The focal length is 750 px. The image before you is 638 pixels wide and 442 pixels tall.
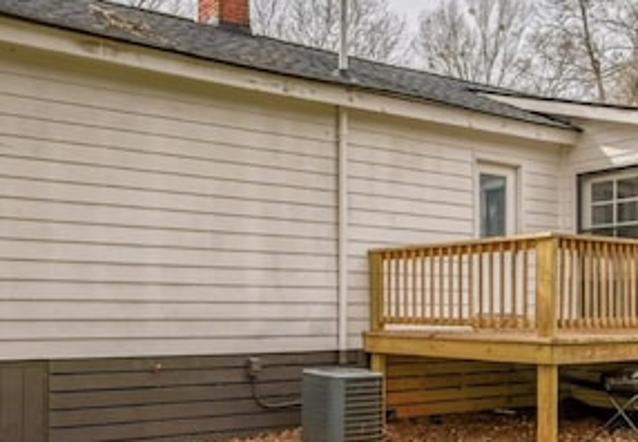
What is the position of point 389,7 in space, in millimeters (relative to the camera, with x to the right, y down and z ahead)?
(2251, -7212, 27097)

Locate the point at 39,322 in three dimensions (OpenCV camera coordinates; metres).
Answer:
(-2.41, 0.87, 6.12)

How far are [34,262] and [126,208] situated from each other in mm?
994

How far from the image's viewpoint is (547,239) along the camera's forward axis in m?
6.74

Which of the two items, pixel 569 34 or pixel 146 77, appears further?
pixel 569 34

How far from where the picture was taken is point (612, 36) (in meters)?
23.0

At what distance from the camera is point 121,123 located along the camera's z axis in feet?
22.2

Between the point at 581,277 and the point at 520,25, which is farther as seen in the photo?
the point at 520,25

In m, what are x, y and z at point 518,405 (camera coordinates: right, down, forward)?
(2.39, 2.26, 9.32)

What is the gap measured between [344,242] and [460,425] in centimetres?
244

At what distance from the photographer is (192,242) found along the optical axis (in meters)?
7.16

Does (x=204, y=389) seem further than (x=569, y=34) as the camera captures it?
No

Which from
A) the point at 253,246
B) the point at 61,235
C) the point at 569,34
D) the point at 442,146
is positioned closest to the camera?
the point at 61,235

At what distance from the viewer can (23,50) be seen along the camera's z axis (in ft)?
20.4

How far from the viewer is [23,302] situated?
605cm

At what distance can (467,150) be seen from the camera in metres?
9.51

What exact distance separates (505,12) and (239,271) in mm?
23219

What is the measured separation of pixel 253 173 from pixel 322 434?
2.69 meters

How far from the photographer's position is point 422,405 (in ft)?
28.0

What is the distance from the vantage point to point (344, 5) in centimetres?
981

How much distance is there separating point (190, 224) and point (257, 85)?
1.52m

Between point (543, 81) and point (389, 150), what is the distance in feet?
58.2

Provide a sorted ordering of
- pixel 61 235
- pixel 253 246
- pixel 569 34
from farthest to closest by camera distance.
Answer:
1. pixel 569 34
2. pixel 253 246
3. pixel 61 235
